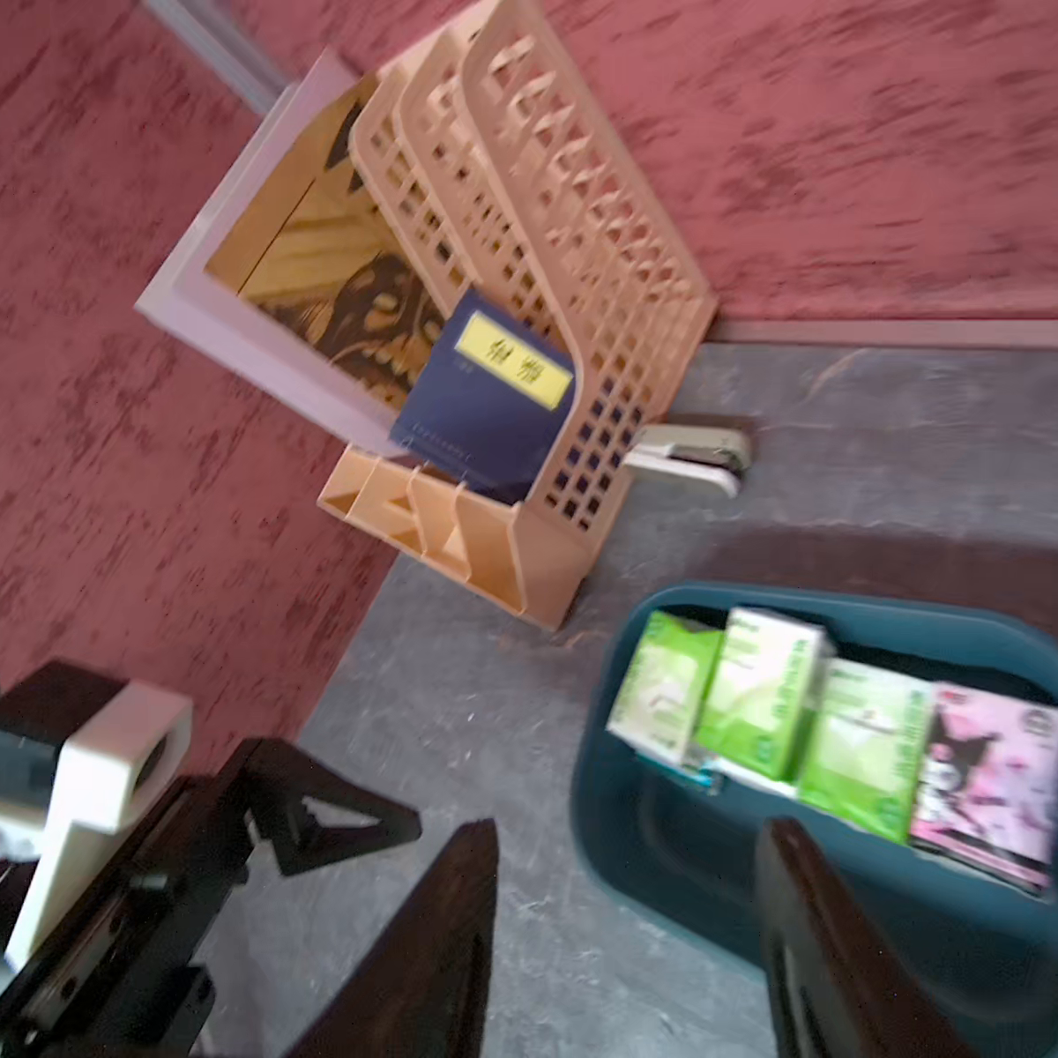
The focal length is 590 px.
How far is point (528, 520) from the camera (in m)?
0.44
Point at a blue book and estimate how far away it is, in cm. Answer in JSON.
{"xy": [484, 413], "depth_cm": 48.8}
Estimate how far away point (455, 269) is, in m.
0.54
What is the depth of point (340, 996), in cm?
6.3
